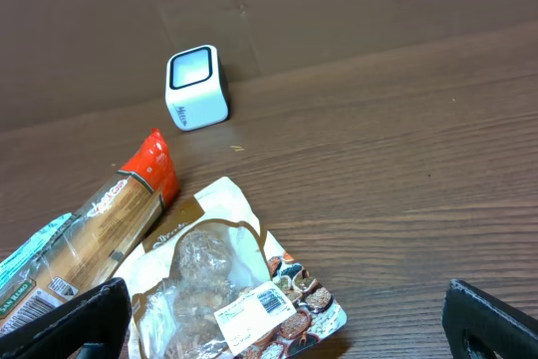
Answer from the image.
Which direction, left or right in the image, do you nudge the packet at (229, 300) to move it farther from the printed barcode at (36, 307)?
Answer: right
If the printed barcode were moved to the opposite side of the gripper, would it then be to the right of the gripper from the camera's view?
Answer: yes
